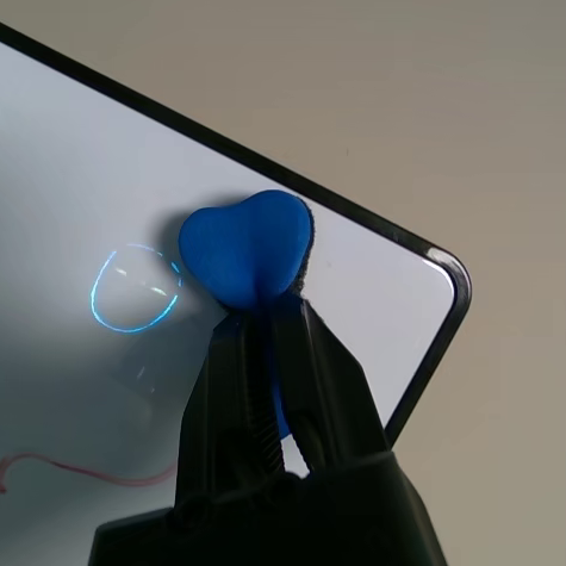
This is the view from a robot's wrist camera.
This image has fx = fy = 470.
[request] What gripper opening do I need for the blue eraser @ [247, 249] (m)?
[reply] 0.037m
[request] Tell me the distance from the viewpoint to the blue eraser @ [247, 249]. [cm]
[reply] 13.4cm
